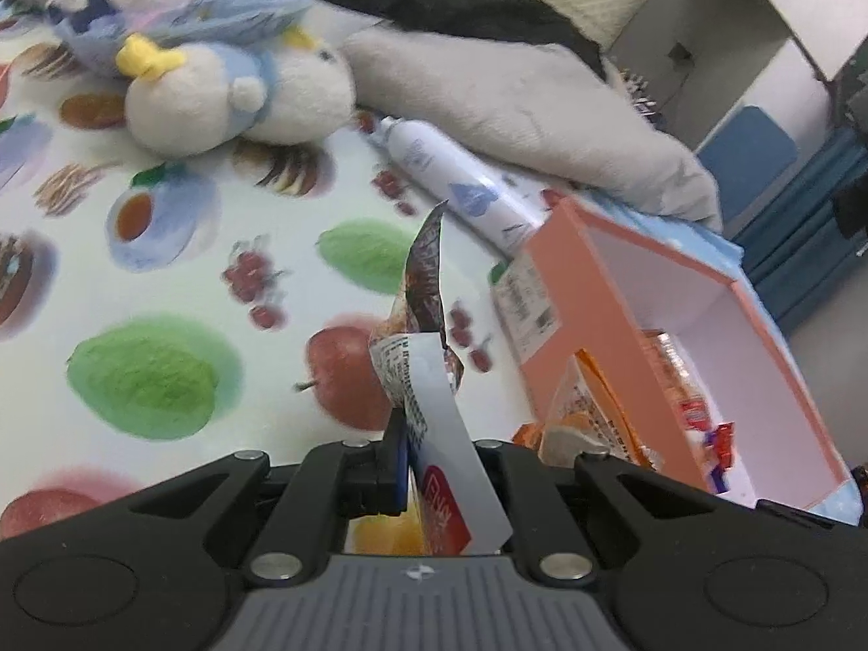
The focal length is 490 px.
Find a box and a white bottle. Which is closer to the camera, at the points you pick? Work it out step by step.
Box: pixel (588, 283), depth ≈ 35.5 cm
White bottle: pixel (432, 158), depth ≈ 49.3 cm
Depths: 35.5 < 49.3
Answer: box
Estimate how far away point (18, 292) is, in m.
0.23
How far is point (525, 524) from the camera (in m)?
0.07
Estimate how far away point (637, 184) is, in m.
0.74
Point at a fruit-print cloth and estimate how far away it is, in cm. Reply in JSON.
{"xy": [46, 445], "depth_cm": 18.8}
